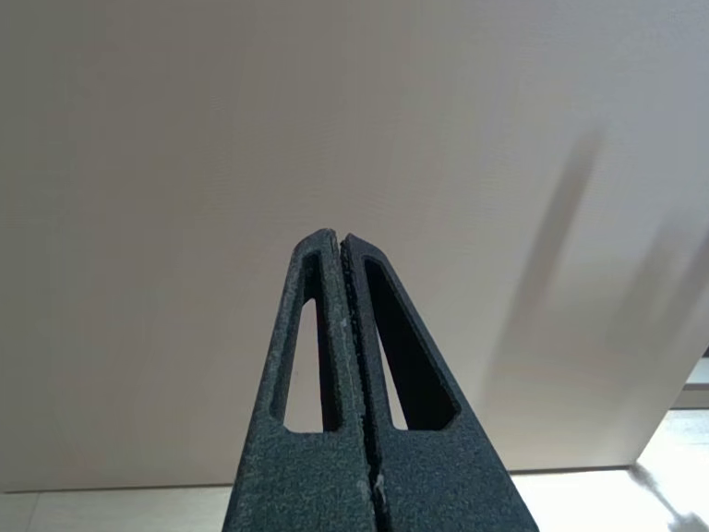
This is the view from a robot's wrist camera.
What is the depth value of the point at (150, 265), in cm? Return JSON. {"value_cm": 58.2}
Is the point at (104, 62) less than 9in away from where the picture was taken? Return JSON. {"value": false}
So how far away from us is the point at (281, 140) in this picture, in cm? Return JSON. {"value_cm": 51.4}
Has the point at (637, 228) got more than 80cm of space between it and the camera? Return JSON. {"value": false}
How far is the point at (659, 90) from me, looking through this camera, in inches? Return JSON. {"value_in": 20.9}
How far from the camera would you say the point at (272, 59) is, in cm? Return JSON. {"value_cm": 46.7}
